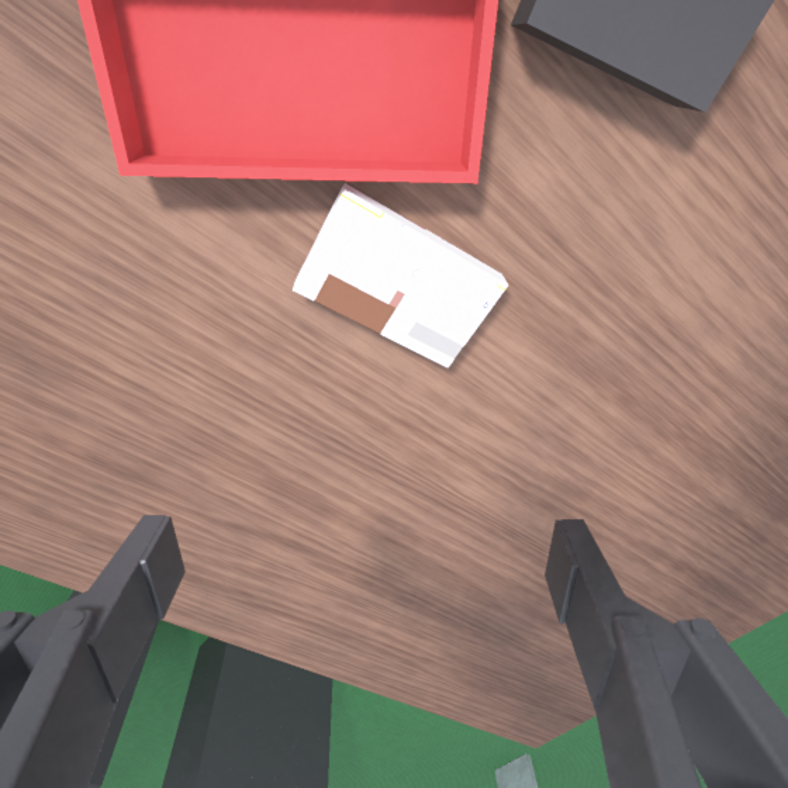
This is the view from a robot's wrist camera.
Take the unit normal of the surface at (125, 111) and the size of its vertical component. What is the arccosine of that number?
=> 90°
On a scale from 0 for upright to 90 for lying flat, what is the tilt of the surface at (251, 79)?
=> 90°
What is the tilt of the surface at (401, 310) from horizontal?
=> 0°
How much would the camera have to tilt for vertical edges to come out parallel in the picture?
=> 56°
